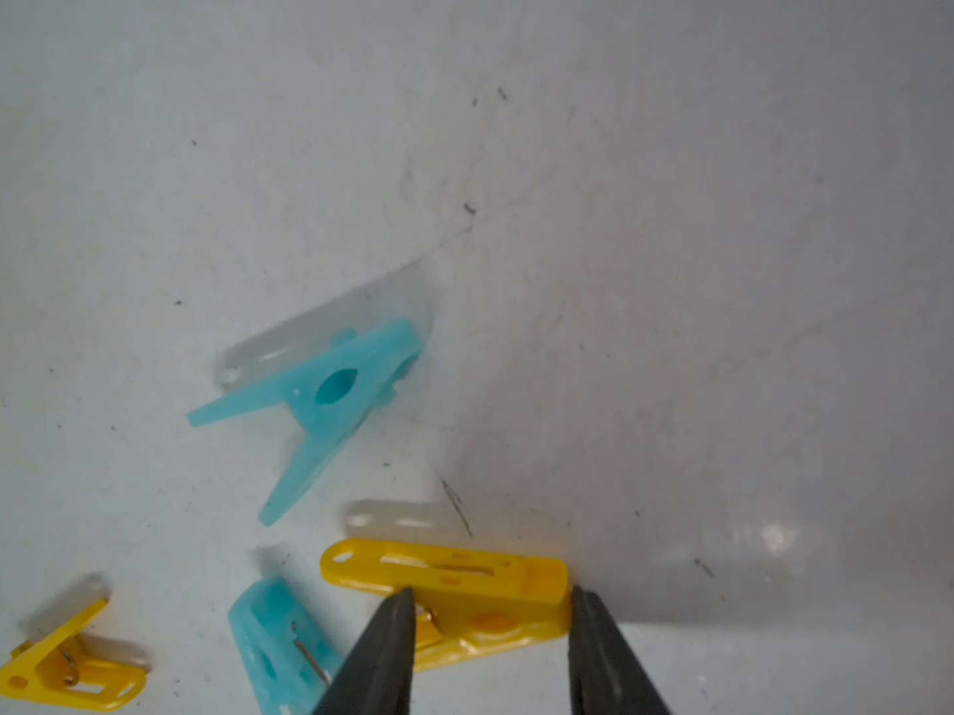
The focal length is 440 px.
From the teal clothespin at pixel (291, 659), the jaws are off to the right as seen in the photo.
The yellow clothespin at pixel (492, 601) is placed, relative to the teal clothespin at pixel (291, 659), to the right in this shot.
